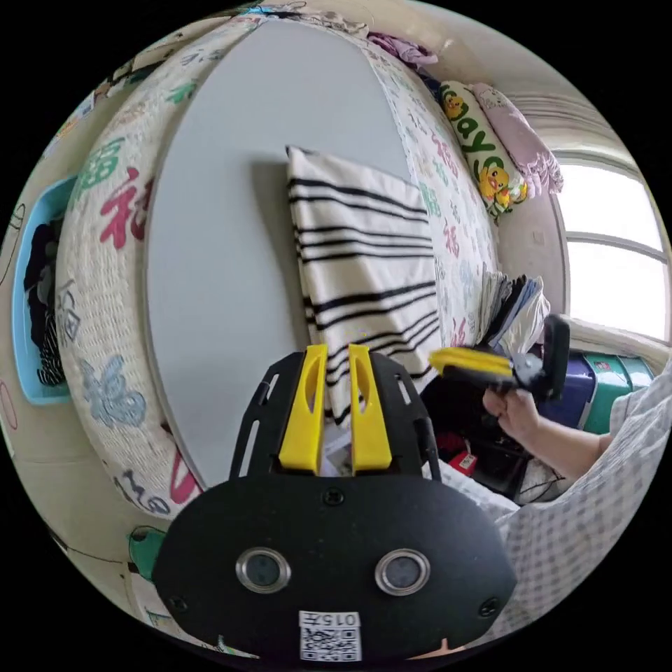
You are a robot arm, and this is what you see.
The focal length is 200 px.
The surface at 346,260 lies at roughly 19.5 centimeters from the camera.
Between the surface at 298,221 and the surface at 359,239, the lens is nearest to the surface at 298,221.
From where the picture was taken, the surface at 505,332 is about 57.9 centimeters away.
